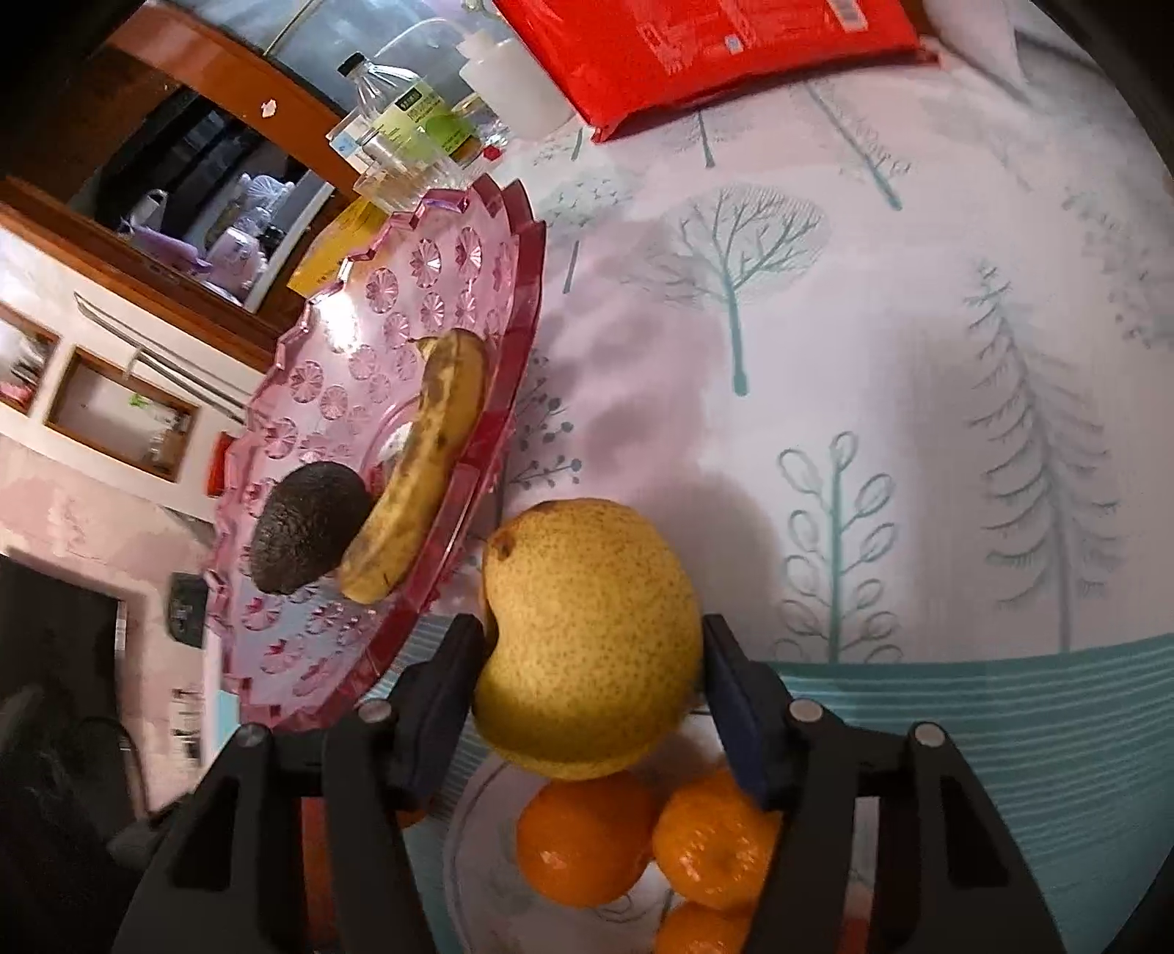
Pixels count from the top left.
Operator: For this photo, is the plate seen at (462,260) or the yellow pear closer to the camera?
Robot: the yellow pear
Operator: gripper aperture needed for the yellow pear (inches)?
Robot: 1.9 in
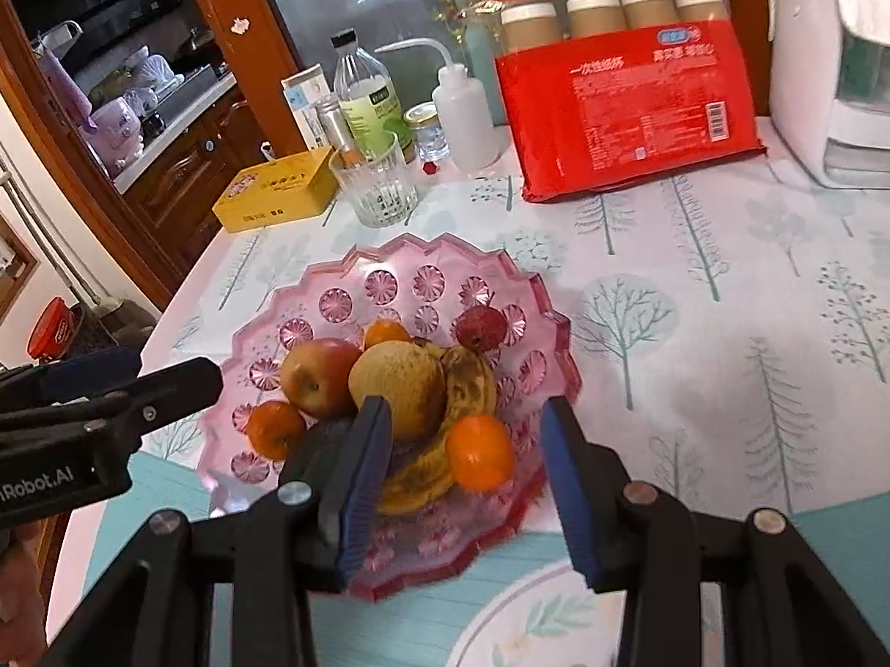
Operator: For this photo, is the red package seen at (603,111) or the dark red fruit seen at (482,327) closer to the camera?
Robot: the dark red fruit
